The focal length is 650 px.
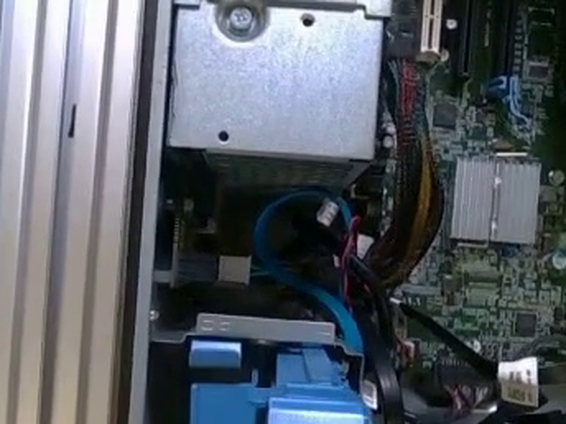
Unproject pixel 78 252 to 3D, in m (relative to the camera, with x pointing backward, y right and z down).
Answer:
(-0.358, -0.114, 0.022)

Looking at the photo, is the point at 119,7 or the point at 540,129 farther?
the point at 119,7

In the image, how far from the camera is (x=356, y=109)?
7.94 inches

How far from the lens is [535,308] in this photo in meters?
0.34

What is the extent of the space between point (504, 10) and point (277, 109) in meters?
0.20

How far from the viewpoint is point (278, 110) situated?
7.88 inches

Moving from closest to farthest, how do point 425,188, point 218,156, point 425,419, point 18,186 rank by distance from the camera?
point 218,156 → point 425,188 → point 425,419 → point 18,186

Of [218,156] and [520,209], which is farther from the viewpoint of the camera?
[520,209]

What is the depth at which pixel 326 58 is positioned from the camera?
20.2 cm

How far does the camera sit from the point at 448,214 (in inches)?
13.49

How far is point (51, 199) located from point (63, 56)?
0.08 m

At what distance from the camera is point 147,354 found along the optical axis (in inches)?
7.48

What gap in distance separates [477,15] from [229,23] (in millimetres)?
193

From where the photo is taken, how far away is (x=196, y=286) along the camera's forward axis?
24.3cm

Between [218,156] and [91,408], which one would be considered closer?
[218,156]

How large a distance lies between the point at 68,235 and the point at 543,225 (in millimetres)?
256

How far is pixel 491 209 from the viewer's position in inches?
13.33

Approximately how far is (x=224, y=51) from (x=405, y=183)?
0.342 ft

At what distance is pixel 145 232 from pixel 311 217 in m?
0.10

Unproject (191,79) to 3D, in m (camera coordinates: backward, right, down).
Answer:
(-0.200, -0.028, -0.039)

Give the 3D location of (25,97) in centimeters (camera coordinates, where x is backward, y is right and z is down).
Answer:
(-36.5, -14.4, -6.3)

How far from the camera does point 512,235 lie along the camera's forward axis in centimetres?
33.8

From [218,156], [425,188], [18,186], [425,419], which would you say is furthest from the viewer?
[18,186]
